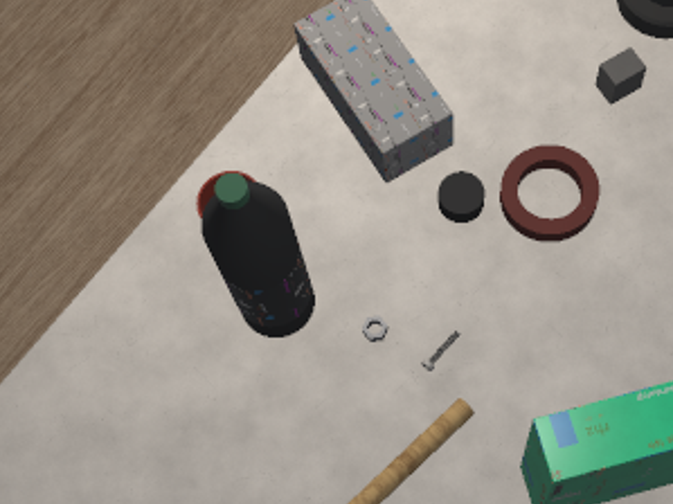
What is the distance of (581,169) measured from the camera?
1.39m

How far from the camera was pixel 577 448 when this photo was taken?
107.9 cm

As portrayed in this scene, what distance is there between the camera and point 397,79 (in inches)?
55.03

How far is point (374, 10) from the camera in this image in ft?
4.71

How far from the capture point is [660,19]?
1.45 metres

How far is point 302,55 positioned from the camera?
148.9 cm

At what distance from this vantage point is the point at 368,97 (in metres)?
1.39

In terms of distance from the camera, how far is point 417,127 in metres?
1.37
